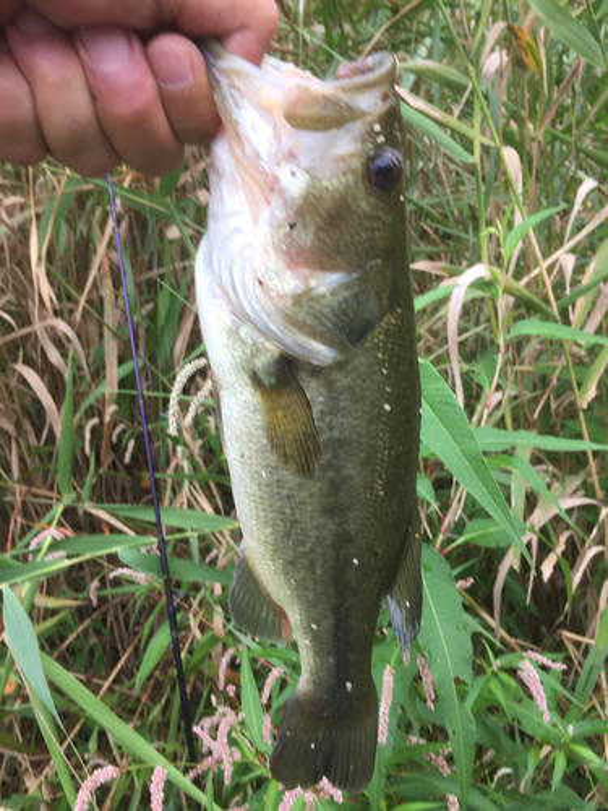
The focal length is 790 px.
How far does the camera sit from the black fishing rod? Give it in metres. 0.44
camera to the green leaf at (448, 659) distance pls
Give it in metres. 0.39
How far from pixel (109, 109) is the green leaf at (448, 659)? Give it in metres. 0.31
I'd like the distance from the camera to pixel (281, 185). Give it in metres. 0.36
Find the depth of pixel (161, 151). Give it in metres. 0.38
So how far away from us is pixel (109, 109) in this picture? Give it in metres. 0.36
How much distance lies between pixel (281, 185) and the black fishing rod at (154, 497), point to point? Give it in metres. 0.18
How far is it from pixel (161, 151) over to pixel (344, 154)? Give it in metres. 0.09
